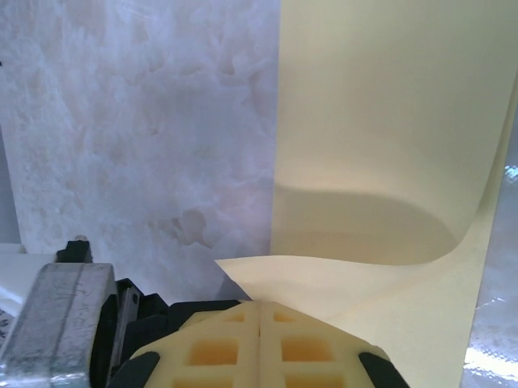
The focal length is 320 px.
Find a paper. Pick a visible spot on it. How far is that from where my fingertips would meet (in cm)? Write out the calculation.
Where the fingertips would meet: at (261, 317), depth ≈ 9.3 cm
Paper: at (396, 88), depth ≈ 12.3 cm
Ahead = object depth - fingertip depth = 12.3 - 9.3 = 3.0 cm
Right of the fingertips ≈ 5.3 cm
Down from the fingertips ≈ -7.8 cm
Straight-line distance = √(ahead² + right² + down²) = √(3.0² + 5.3² + (-7.8)²) = 9.9 cm
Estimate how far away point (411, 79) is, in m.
0.119
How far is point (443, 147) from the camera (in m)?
0.116
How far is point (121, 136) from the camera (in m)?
0.267
